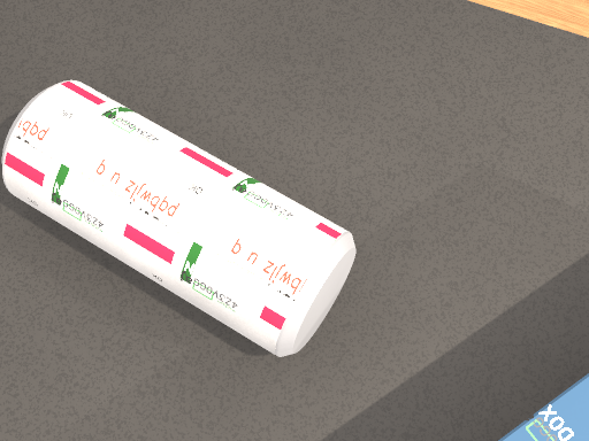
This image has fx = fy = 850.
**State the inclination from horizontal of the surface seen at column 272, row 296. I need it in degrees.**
36

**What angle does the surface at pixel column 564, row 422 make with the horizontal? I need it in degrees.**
0

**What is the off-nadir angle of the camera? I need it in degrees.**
25

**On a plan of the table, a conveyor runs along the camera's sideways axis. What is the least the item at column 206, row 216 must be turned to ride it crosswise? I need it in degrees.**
58

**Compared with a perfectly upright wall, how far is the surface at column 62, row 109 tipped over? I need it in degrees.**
80

